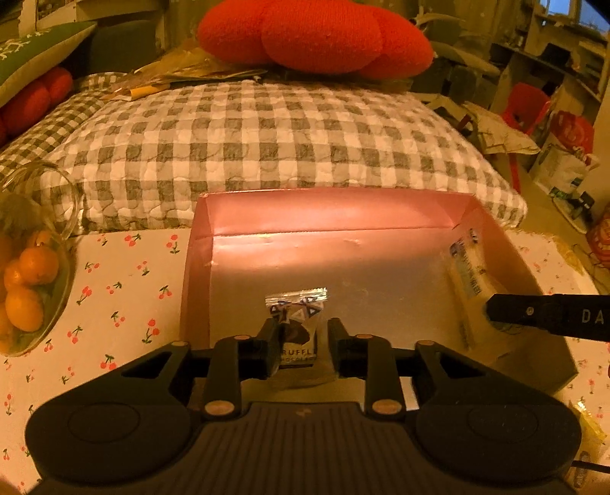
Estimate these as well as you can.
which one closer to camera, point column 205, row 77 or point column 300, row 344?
Point column 300, row 344 is closer.
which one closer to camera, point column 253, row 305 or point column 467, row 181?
Point column 253, row 305 is closer.
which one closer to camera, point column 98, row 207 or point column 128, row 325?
Point column 128, row 325 is closer.
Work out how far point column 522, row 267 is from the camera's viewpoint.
The depth is 7.3 inches.
